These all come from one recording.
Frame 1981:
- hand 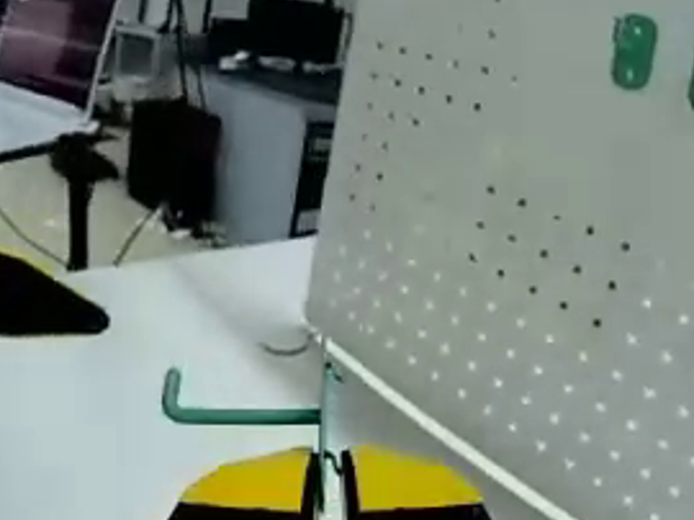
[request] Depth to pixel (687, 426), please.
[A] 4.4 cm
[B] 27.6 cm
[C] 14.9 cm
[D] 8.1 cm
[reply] B
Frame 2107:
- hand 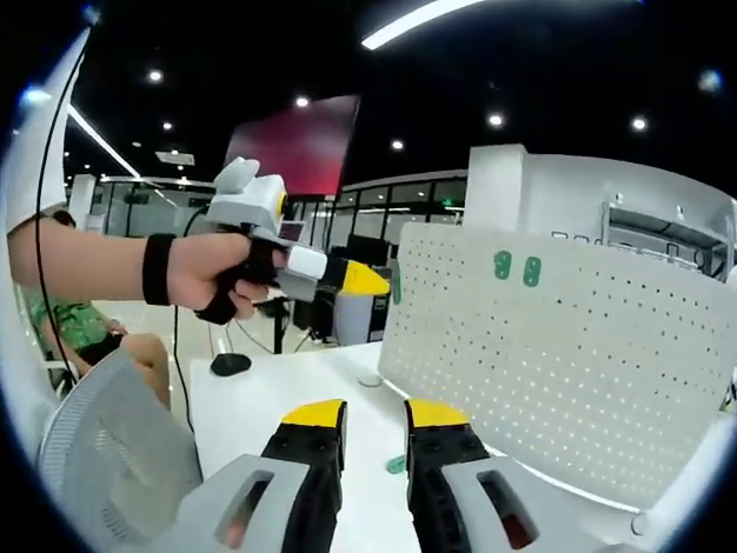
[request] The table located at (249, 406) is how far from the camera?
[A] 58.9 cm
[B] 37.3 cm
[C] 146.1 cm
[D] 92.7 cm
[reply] B
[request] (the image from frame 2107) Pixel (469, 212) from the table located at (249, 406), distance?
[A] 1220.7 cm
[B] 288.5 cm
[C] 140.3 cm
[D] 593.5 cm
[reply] B
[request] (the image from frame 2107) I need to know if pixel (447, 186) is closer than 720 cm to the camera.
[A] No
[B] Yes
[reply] B
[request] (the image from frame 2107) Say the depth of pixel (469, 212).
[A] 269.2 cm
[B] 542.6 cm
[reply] A
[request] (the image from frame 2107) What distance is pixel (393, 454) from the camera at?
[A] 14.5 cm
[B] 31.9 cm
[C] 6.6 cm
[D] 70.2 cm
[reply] B
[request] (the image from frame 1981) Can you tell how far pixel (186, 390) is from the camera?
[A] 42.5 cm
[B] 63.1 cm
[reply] A
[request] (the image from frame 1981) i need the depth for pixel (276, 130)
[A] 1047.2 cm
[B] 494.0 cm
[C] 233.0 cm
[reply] C
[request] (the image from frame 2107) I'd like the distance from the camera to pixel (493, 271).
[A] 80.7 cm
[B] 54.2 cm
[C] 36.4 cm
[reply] C
